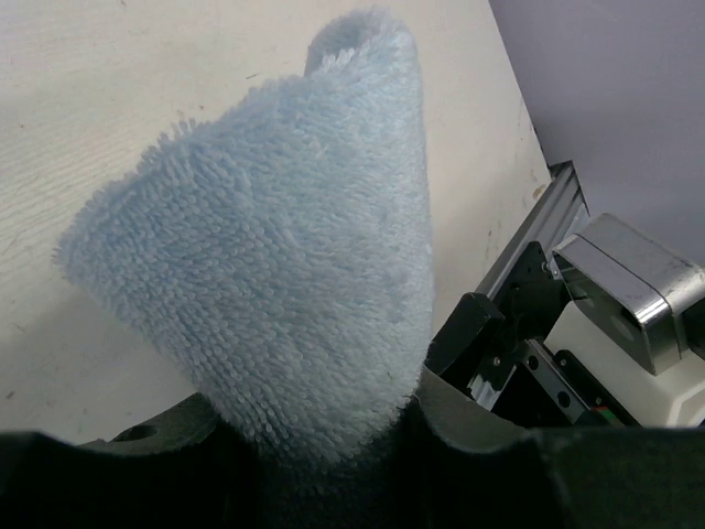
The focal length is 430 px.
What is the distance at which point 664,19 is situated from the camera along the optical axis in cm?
50.1

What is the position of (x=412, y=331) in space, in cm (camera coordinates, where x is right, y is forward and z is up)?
(1.1, 9.0, -1.3)

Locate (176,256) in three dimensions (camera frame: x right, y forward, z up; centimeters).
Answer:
(-3.2, 7.5, 0.2)

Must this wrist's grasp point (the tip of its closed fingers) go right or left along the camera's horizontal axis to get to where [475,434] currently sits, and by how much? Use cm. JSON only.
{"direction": "right", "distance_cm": 2.7}

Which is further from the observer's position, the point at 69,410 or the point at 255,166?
the point at 69,410

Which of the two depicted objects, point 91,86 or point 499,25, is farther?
point 499,25

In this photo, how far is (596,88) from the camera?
1.905ft

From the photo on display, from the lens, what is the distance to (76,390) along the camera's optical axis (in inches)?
8.22

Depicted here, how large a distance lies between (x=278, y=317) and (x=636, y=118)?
0.667 m

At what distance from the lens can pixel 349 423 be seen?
0.084 metres

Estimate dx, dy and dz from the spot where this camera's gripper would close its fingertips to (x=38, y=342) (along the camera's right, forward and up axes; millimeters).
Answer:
(-144, 52, -11)

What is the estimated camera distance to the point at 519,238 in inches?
21.03

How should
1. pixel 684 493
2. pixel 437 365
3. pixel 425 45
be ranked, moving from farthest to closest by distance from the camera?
pixel 425 45
pixel 437 365
pixel 684 493

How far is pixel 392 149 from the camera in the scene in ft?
0.290

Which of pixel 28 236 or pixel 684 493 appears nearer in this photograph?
pixel 684 493

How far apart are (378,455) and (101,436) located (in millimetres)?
190

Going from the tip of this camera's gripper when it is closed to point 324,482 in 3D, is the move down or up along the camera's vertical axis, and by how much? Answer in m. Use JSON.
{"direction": "down", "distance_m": 0.019}

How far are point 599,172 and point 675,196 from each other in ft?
0.345

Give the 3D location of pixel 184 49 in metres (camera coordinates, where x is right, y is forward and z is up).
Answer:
(-0.108, 0.261, 0.134)

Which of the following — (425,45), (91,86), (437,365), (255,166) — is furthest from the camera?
(425,45)

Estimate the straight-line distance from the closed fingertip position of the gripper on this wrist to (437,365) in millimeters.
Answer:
72

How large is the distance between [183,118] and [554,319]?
381mm

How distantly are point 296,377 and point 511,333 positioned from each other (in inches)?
16.96

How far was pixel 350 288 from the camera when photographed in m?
0.082

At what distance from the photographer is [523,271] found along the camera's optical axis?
1.672 feet

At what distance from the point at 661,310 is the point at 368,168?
10.1cm

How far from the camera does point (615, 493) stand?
0.031m
